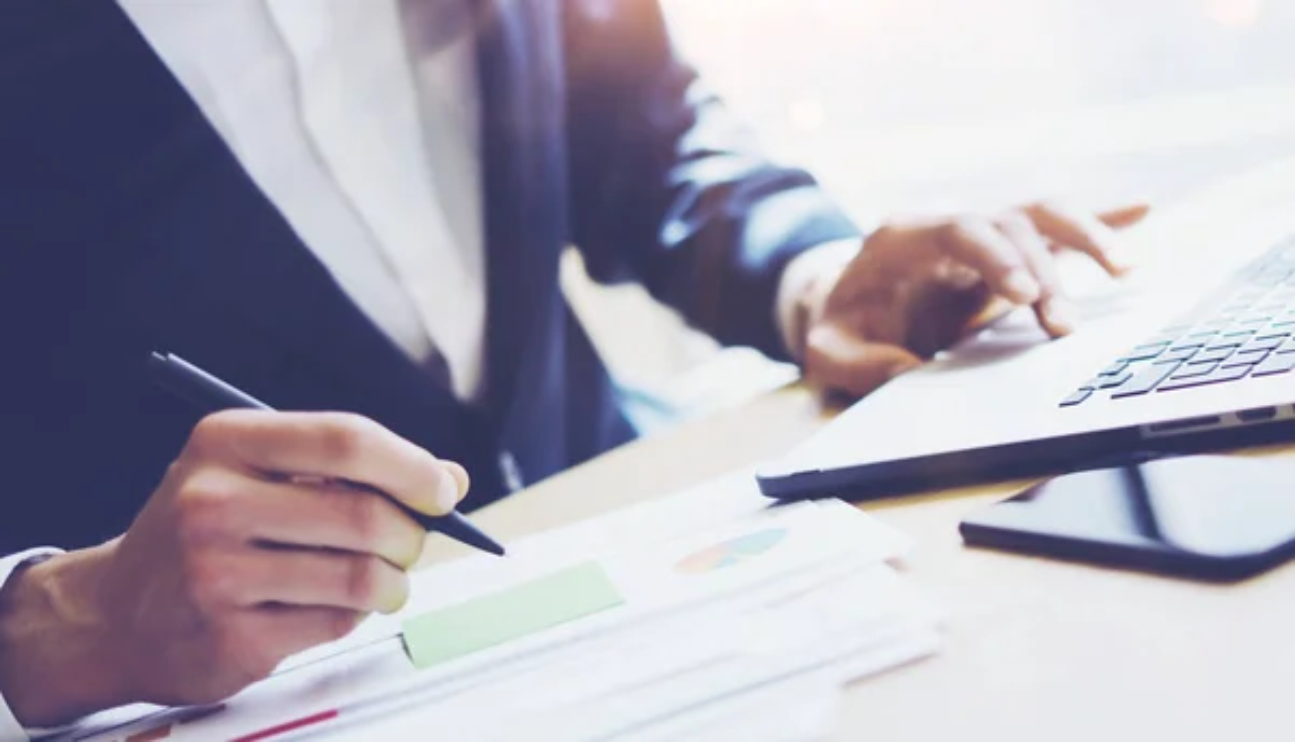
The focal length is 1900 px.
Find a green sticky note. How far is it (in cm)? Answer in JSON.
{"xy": [508, 615], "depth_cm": 60.4}
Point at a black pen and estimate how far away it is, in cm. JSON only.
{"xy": [236, 397], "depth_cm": 61.4}
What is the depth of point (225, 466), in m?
0.602
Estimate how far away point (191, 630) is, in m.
0.600
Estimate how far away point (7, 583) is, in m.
0.660
